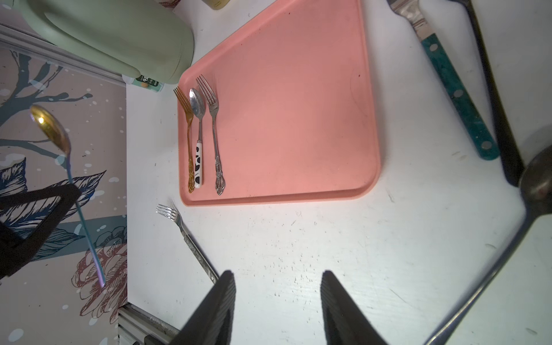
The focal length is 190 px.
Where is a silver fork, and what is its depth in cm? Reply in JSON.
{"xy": [208, 91], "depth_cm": 37.4}
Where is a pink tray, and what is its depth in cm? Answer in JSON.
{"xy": [286, 73], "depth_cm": 27.8}
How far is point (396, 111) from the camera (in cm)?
20.1
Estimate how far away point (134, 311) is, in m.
0.564
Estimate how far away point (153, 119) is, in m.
0.522
